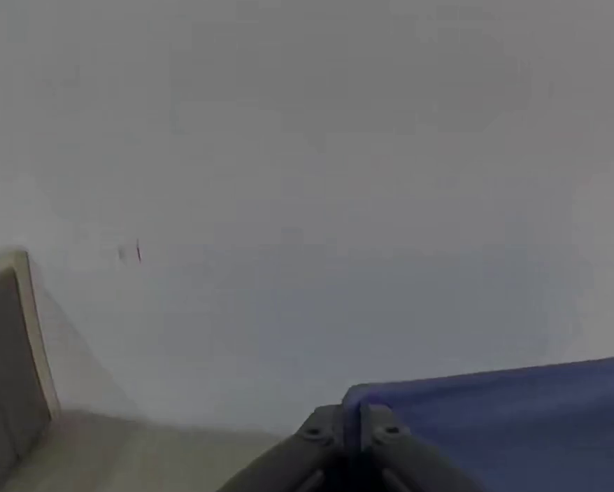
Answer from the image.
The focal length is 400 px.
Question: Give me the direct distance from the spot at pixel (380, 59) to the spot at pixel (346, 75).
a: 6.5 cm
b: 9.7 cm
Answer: a

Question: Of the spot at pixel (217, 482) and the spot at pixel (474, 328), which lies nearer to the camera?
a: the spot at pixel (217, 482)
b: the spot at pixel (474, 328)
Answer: a

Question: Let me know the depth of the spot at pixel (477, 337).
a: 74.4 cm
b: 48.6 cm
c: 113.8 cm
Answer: a

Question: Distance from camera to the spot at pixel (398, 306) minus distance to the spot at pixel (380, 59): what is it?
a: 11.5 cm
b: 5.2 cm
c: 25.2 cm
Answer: a

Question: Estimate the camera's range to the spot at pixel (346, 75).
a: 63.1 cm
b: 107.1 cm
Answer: a

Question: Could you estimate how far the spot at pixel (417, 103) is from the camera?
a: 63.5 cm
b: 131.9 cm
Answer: a

